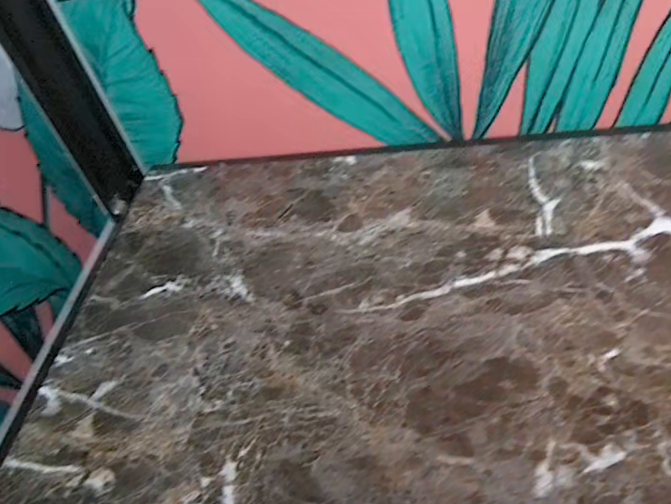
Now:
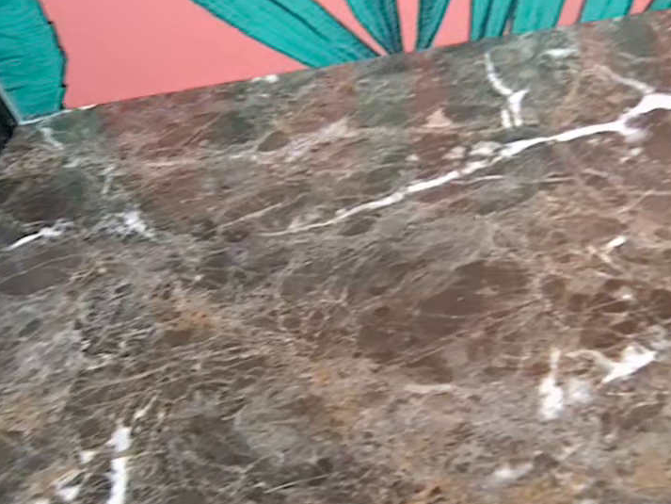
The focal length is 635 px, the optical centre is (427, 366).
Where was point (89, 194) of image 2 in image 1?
[203, 255]
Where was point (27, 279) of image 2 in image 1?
[156, 327]
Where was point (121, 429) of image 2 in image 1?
[229, 463]
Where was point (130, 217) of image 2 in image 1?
[235, 280]
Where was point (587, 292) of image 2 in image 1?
[582, 395]
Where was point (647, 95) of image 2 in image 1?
[657, 218]
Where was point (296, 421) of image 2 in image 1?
[357, 473]
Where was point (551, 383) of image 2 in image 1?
[545, 468]
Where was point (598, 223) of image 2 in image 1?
[599, 335]
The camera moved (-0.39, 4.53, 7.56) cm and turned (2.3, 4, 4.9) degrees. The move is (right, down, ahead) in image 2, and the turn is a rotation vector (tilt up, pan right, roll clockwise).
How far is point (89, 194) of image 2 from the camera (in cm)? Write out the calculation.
In image 1: (203, 255)
Lens distortion: small, but non-square pixels can throw off triangulation
Depth by eye ≈ 32.7 cm
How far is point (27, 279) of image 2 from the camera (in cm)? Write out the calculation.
In image 1: (156, 327)
Lens distortion: small
With the camera's turn undone = (156, 327) rotated by (-2.3, -4, -4.9) degrees = (101, 378)
Shift in y = 378 - 279 = 99 px
Pixels from centre = 378 - 366 = 12 px
Depth = (focal length * move down - pixels from centre * move ahead) / shift = (635 * 4.53 - 12 * 7.56) / 99 = (2876.55 - 90.72) / 99 = 2785.83 / 99 = 28.1 cm
